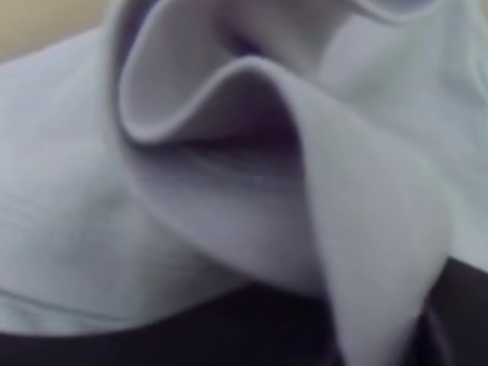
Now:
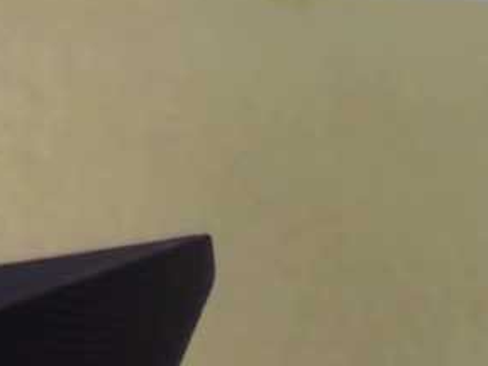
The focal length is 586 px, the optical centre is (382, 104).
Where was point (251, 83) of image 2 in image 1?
out of view
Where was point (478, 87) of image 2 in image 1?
out of view
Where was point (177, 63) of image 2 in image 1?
out of view
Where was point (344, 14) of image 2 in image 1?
out of view
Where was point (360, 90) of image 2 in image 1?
out of view
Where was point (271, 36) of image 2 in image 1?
out of view
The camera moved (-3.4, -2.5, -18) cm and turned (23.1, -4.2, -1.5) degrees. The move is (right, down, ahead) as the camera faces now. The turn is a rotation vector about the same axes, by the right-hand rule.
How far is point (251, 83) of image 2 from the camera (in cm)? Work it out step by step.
Match in image 1: out of view, so can't triangulate
Depth by eye ≈ 45.6 cm
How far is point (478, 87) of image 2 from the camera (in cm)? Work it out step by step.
Match in image 1: out of view, so can't triangulate
Depth by eye ≈ 58.6 cm
